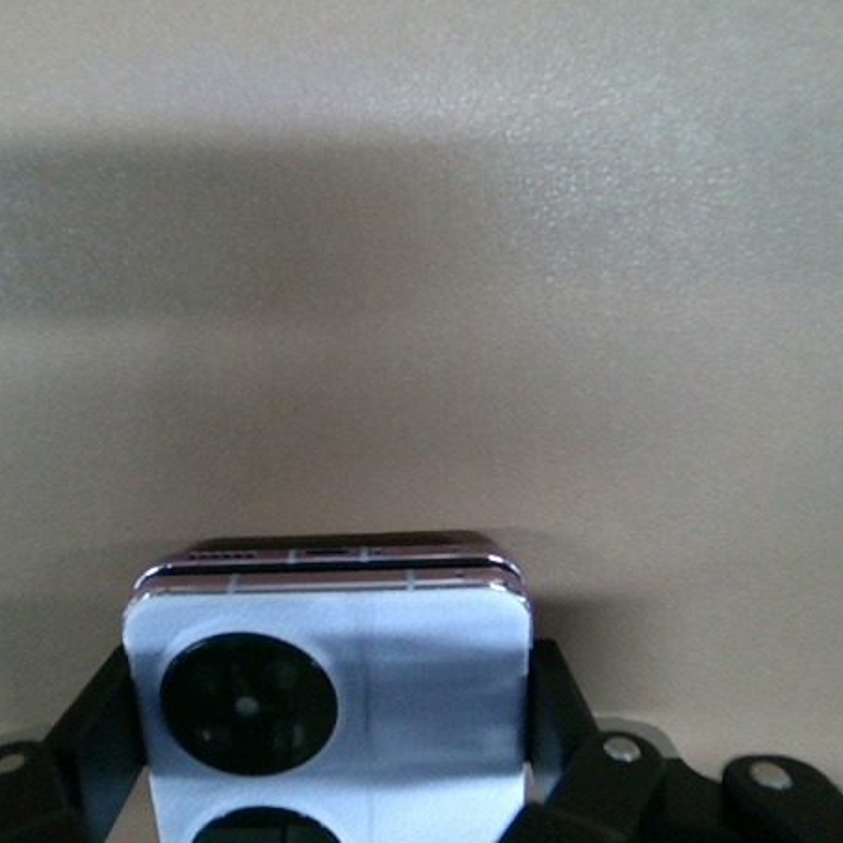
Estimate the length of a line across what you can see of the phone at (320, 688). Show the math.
Real span ≈ 7.3 cm
Edge pixels: (138, 688), (526, 688)
Span in pixels = 526 - 138 = 388 px
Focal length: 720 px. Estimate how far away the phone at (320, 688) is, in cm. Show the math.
Depth = focal length * real span / span in pixels = 720 * 7.3 / 388 = 13.5 cm
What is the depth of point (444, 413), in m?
0.137
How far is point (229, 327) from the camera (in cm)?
13.2
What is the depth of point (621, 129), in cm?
12.3
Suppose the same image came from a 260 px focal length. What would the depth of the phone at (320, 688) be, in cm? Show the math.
Depth = focal length * real span / span in pixels = 260 * 7.3 / 388 = 4.9 cm
